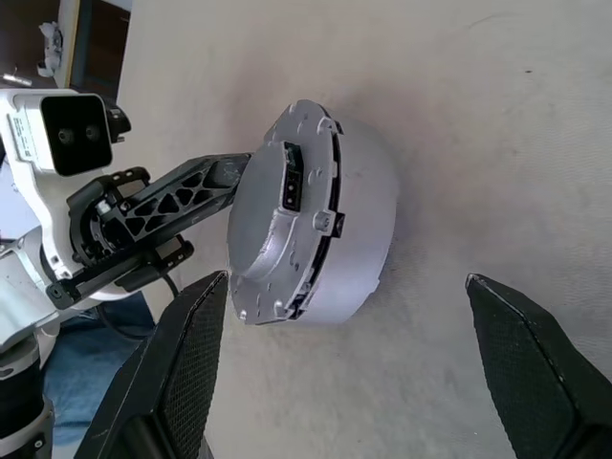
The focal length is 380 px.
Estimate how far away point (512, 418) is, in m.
0.08
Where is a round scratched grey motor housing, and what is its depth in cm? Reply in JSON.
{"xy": [313, 214], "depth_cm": 11.1}
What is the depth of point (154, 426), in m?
0.06
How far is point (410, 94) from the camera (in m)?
0.14
